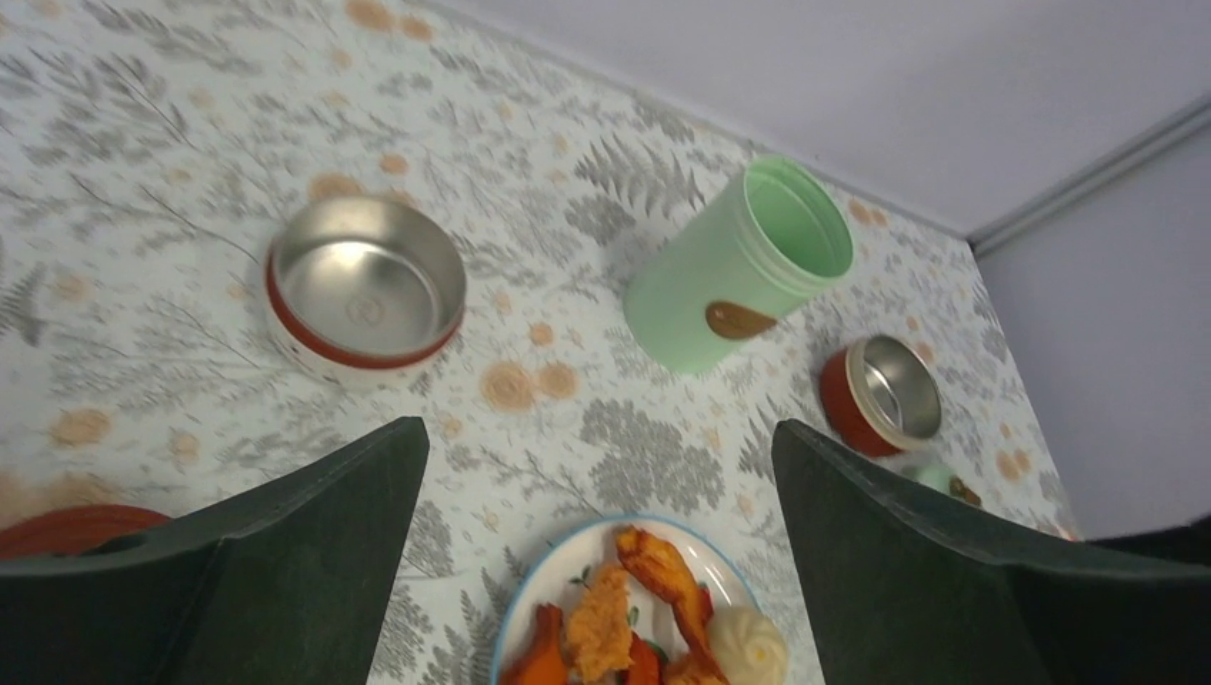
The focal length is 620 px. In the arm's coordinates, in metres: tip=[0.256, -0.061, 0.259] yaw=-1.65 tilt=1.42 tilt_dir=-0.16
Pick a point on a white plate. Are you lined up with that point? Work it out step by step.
White plate: pixel (553, 585)
Spot straight below the gripper: (391, 582)
Error right in the image: about 0.095 m
Error up in the image: about 0.005 m
Image right, in the arm's axes = (cos(yaw), sin(yaw)) = (cos(-1.65), sin(-1.65)) = (-0.079, -0.997)
Image up, in the arm's axes = (-sin(yaw), cos(yaw)) = (0.997, -0.079)
Move = error right * image right + error up * image up = 0.095 * (-0.079, -0.997) + 0.005 * (0.997, -0.079) = (-0.003, -0.095) m
Goal = tip + move = (0.256, -0.061) + (-0.003, -0.095) = (0.253, -0.156) m
Distance to move = sqrt((-0.003)^2 + (-0.095)^2) = 0.095 m
Lined up (within 0.02 m)? 0.095 >= 0.02, so no
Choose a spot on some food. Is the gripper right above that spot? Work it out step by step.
Food: pixel (746, 638)
Spot straight below the gripper: (391, 582)
Error right in the image: about 0.216 m
Error up in the image: about -0.022 m
Image right, in the arm's axes = (cos(yaw), sin(yaw)) = (cos(-1.65), sin(-1.65)) = (-0.079, -0.997)
Image up, in the arm's axes = (-sin(yaw), cos(yaw)) = (0.997, -0.079)
Move = error right * image right + error up * image up = 0.216 * (-0.079, -0.997) + (-0.022) * (0.997, -0.079) = (-0.039, -0.214) m
Goal = tip + move = (0.256, -0.061) + (-0.039, -0.214) = (0.217, -0.275) m
Distance to move = sqrt((-0.039)^2 + (-0.214)^2) = 0.218 m
Lined up (within 0.02 m)? 0.218 >= 0.02, so no
